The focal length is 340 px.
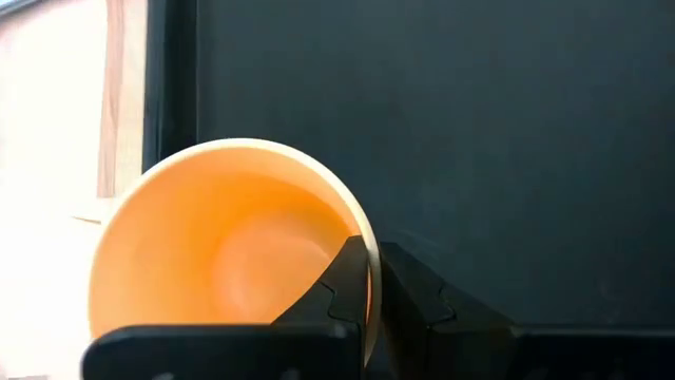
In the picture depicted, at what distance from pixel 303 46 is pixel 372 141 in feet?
0.261

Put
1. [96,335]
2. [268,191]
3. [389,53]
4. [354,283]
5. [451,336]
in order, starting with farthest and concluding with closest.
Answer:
[389,53] > [268,191] > [96,335] > [354,283] > [451,336]

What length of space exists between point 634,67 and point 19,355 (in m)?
0.398

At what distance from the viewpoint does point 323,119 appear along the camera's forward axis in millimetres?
210

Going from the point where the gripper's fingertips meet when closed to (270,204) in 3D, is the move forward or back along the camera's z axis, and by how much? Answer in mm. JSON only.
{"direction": "forward", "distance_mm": 31}

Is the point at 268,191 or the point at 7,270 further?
the point at 7,270

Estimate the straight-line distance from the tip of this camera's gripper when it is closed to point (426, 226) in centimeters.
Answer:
9.0

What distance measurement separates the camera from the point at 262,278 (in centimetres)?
14.8

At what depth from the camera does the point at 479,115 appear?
204mm

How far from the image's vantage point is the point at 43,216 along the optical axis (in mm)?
211

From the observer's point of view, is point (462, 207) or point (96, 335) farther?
point (462, 207)

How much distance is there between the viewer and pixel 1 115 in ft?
0.749

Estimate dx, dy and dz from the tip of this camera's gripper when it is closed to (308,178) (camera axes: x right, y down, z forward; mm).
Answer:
(-21, -24, 6)

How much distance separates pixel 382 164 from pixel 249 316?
0.360ft

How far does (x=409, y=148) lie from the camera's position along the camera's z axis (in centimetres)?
20.2

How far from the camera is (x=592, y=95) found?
201mm

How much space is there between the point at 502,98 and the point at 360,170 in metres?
0.097

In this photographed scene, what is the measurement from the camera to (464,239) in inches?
7.43

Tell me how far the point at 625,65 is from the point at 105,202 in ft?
1.077

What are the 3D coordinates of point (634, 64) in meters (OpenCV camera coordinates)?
(0.177, -0.077, 0.204)

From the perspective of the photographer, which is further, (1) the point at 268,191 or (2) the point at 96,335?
(1) the point at 268,191

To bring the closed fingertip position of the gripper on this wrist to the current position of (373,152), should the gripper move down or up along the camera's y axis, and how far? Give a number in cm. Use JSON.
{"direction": "up", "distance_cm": 4.3}

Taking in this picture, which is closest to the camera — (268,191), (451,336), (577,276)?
(451,336)

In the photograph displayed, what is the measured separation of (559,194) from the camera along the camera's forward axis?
19.0 cm

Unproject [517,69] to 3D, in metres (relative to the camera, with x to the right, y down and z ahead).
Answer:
(0.109, -0.076, 0.208)

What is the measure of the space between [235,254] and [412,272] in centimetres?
9.3

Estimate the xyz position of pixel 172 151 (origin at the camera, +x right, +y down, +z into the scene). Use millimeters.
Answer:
(-99, -25, 200)
